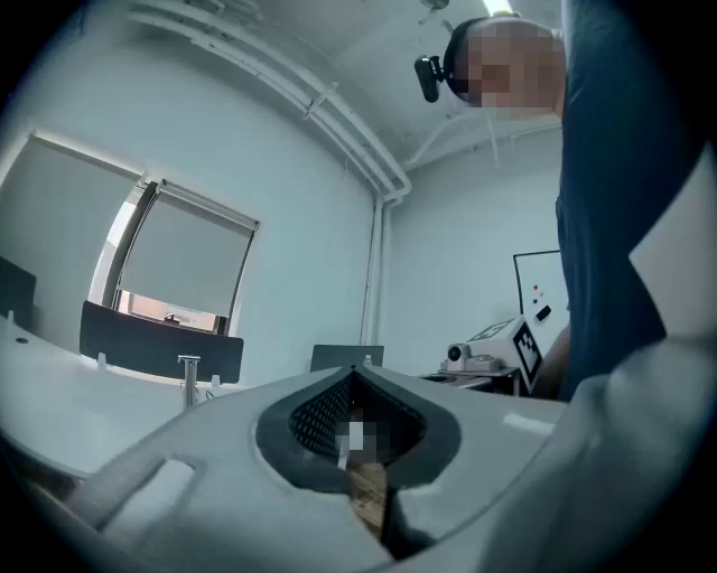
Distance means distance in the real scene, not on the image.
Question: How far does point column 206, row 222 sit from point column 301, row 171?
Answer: About 85 cm.

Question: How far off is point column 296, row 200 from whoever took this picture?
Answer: About 119 cm.

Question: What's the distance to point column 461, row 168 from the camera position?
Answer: About 163 cm.

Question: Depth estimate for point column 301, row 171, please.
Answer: About 125 cm.

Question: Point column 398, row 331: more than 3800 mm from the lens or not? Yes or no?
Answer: No.

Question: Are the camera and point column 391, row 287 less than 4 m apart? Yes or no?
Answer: Yes.

